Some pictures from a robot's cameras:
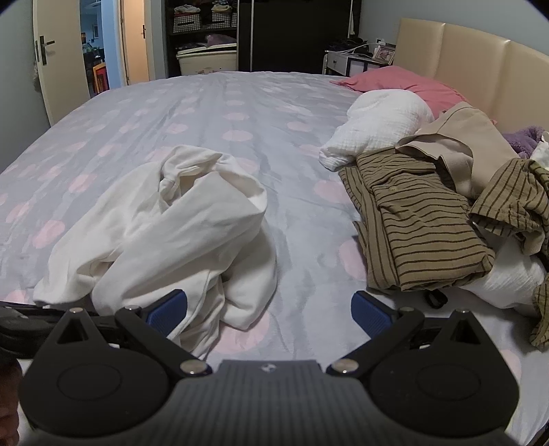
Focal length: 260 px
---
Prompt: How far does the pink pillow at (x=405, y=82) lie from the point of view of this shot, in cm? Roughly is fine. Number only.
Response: 83

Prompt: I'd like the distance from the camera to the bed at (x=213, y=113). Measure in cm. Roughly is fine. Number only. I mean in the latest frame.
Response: 68

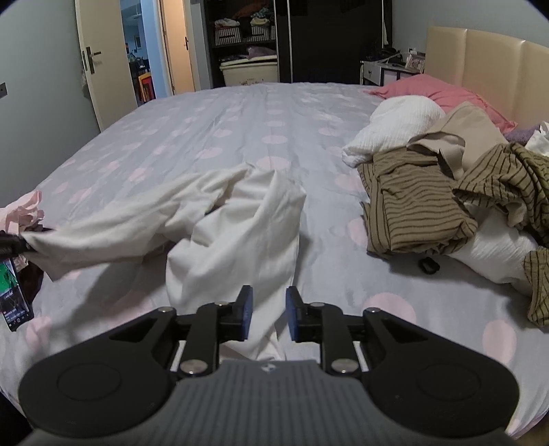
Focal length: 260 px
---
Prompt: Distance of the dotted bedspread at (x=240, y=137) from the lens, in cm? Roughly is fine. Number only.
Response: 70

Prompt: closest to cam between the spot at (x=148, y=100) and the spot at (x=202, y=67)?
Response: spot at (x=202, y=67)

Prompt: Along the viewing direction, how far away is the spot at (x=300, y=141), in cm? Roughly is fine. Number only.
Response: 66

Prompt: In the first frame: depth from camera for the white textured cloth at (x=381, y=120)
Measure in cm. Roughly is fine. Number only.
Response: 46

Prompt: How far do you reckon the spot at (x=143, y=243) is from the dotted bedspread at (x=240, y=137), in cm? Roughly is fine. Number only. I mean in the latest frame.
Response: 51

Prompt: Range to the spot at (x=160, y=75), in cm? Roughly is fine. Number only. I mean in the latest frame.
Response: 292

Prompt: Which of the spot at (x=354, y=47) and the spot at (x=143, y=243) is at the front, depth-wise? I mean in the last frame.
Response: spot at (x=143, y=243)

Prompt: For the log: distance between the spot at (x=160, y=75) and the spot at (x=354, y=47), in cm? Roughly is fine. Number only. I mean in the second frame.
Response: 263

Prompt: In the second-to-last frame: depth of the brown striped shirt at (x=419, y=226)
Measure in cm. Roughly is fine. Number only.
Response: 27

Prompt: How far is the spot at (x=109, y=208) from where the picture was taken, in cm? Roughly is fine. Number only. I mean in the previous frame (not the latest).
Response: 26

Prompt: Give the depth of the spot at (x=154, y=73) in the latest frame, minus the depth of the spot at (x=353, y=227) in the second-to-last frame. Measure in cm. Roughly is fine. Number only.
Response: 255

